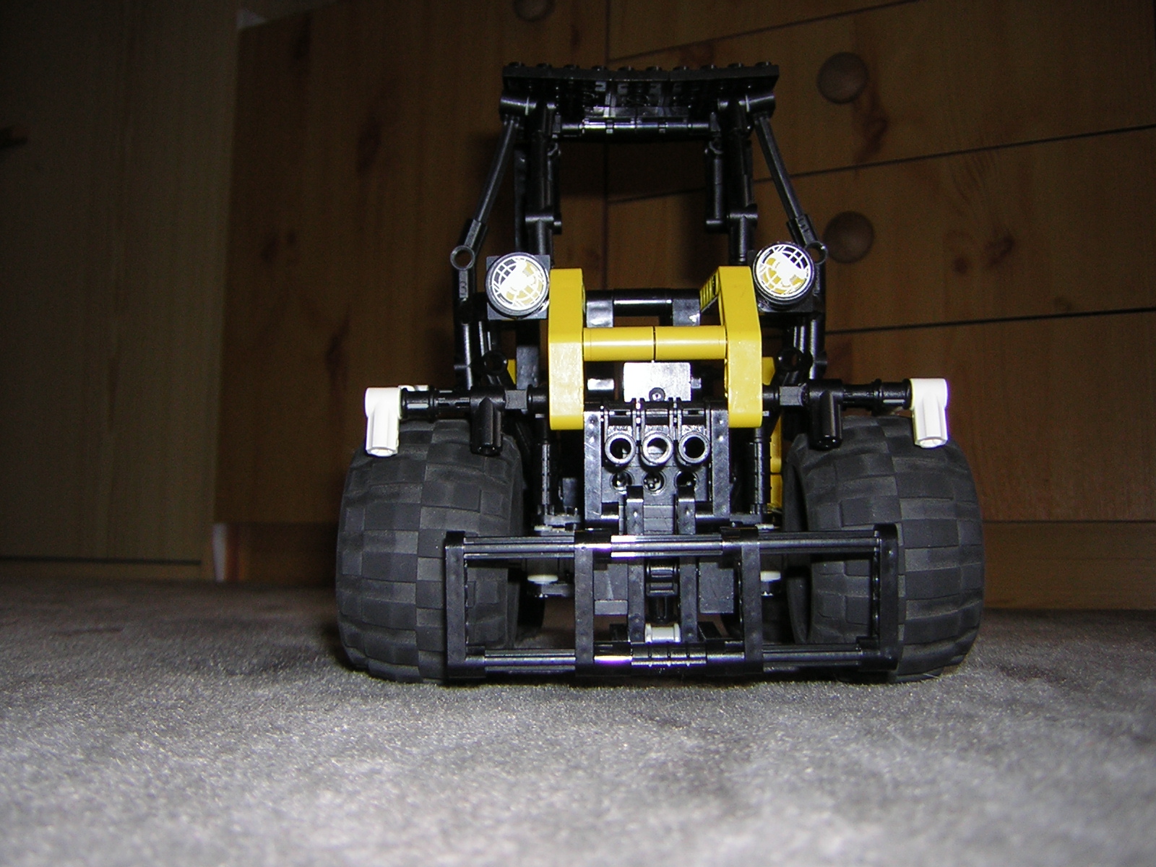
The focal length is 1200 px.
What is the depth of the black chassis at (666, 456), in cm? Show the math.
Opposite edges: (643, 68), (643, 671)
True size ~ 19.3 cm
Size in pixels = 671 - 68 = 603 px
Distance from the camera = focal length * true size / size in pixels = 1200 * 19.3 / 603 = 38.4 cm
